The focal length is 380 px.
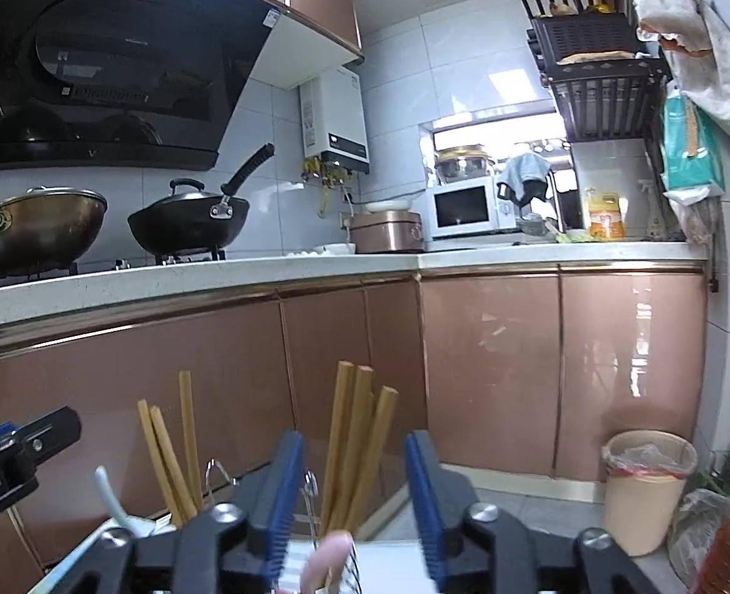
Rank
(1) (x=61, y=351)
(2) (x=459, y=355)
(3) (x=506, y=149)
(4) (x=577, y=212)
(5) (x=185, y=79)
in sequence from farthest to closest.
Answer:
(3) (x=506, y=149) → (4) (x=577, y=212) → (2) (x=459, y=355) → (5) (x=185, y=79) → (1) (x=61, y=351)

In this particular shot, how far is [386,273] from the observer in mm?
1052

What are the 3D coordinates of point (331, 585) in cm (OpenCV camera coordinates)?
(-1.8, 16.0, 16.9)

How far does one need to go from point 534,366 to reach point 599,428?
0.918 feet

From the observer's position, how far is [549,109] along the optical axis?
143.0 centimetres

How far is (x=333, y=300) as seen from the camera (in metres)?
0.85

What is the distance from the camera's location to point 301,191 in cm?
159.5

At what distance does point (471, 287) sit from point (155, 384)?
894 mm

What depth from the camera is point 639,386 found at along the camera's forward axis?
2.756ft

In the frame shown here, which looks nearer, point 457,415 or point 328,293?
point 328,293

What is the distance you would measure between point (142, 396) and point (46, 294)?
208 millimetres

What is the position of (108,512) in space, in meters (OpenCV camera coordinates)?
(-0.372, 0.298, 0.393)

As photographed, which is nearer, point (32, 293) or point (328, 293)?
point (32, 293)

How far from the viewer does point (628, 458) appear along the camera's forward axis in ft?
2.39

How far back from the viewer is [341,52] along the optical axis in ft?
4.13

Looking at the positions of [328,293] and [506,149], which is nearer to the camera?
[328,293]

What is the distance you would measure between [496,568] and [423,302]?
116.2 centimetres

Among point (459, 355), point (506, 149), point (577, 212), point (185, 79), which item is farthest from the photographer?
point (506, 149)

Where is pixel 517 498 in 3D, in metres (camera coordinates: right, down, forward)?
(0.503, 0.638, 1.046)

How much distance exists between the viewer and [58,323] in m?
0.38

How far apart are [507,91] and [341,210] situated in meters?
0.98

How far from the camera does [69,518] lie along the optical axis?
34.0cm

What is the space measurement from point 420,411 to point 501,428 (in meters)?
0.27
